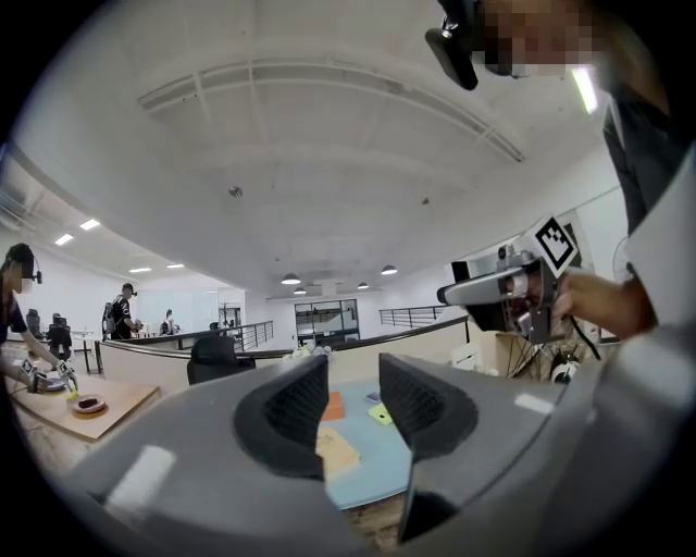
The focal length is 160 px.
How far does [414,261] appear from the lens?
5.130m

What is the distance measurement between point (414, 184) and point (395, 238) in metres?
2.161

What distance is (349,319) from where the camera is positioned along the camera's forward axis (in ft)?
24.818

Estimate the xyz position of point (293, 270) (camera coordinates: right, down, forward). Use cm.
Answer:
(-222.6, -17.5, 622.3)

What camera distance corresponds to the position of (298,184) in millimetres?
2702

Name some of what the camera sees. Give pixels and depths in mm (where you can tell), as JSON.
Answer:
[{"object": "orange book", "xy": [333, 407], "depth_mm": 610}, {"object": "tan book", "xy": [335, 448]}]

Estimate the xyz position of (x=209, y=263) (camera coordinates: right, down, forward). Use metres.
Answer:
(-2.763, -0.216, 2.636)

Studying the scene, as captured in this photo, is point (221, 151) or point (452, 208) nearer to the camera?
point (221, 151)

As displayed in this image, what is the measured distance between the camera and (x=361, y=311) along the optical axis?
25.134 ft

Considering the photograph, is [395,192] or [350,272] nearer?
[395,192]

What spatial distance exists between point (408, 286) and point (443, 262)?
221.6cm

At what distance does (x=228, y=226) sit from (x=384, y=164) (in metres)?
3.479

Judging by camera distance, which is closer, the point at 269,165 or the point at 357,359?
the point at 357,359

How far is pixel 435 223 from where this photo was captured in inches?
160.67

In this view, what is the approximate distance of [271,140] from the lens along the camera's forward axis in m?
1.804

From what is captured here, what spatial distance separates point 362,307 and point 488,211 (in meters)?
6.273

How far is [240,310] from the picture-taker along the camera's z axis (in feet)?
15.226

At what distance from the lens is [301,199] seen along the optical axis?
3.088 metres
